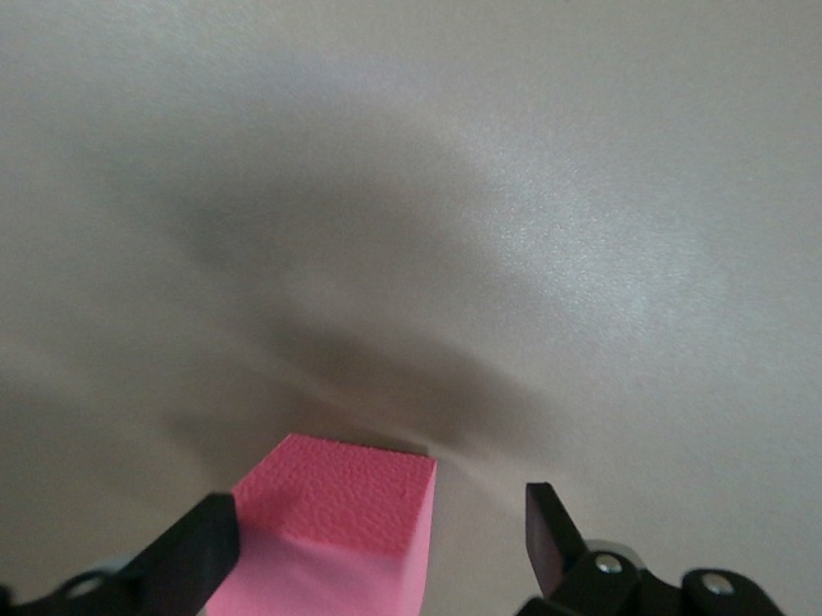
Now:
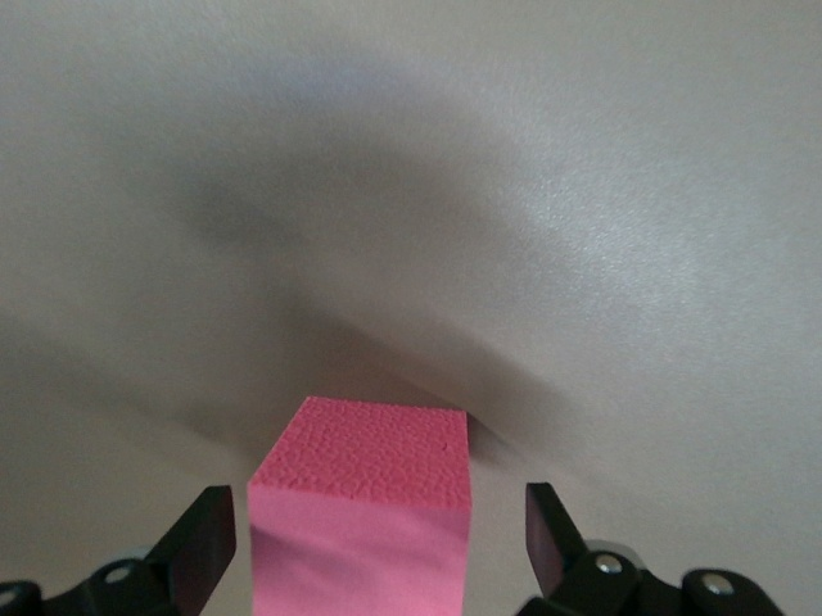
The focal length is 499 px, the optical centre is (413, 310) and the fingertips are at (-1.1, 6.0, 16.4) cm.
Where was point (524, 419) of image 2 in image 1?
[513, 422]
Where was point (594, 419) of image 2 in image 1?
[580, 422]
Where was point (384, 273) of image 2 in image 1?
[369, 296]
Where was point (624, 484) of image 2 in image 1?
[614, 484]
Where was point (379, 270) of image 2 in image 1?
[364, 293]
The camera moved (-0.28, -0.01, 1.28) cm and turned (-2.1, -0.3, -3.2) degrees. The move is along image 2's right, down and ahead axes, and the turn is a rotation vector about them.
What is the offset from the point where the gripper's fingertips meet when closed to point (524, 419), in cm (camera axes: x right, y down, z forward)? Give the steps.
Same point in image 1: (513, 422)
Lens distortion: small
With the camera's turn undone = (513, 422) rotated by (2.1, 0.3, 3.2) degrees = (509, 408)
Shift in x = 509 - 524 = -15 px
Pixels from centre = 509 - 413 = 96 px
Depth = (focal length * move right - pixels from centre * move ahead) / shift = (499 * (-0.28) - 96 * 1.28) / (-15) = (-139.72 - 122.88) / (-15) = -262.6 / (-15) = 17.5 cm
Right of the camera = (x - centre x) * depth / focal length = (524 - 413) * 17.5 / 499 = 3.9 cm
Down from the camera = (y - centre y) * depth / focal length = (419 - 310) * 17.5 / 499 = 3.8 cm
From the fingertips = (right, down, depth) - fingertips = (3.9, 3.8, 17.5) - (-1.1, 6.0, 16.4) = (5.0, -2.2, 1.1) cm
Between the fingers? no
